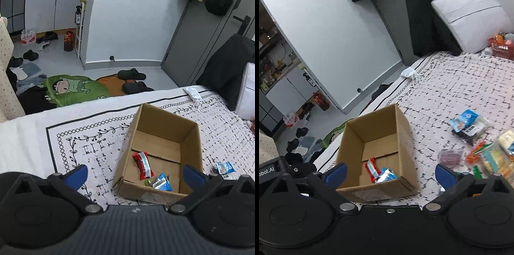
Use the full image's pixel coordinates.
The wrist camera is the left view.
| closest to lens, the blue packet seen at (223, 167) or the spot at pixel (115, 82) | blue packet seen at (223, 167) |
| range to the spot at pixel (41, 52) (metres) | 1.358 |
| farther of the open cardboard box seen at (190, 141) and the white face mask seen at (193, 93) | white face mask |
